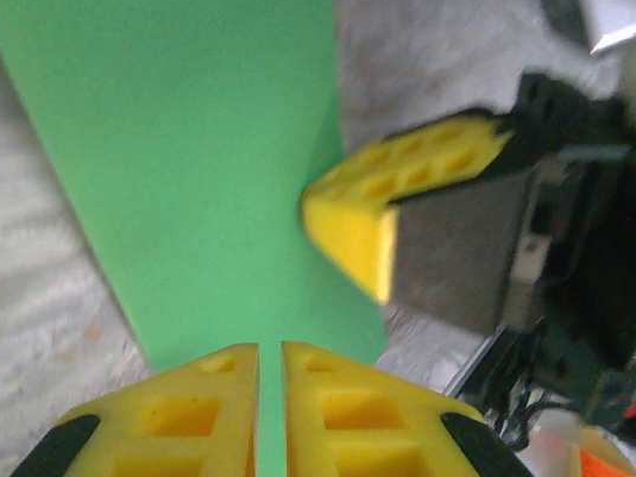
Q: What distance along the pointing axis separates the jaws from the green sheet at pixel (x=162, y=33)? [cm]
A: Around 5.4 cm to go.
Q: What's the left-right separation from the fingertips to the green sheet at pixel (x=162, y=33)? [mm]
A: 27 mm left, roughly.
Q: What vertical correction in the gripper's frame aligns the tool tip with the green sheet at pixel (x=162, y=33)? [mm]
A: Go 57 mm up.
